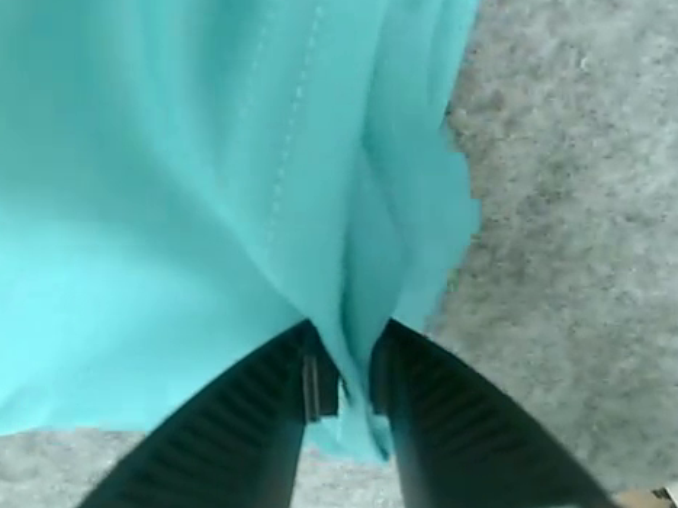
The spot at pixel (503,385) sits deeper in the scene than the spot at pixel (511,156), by 39 millimetres.
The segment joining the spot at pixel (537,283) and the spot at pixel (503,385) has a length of 34 millimetres.
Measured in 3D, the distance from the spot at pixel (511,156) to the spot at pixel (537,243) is 25 millimetres.
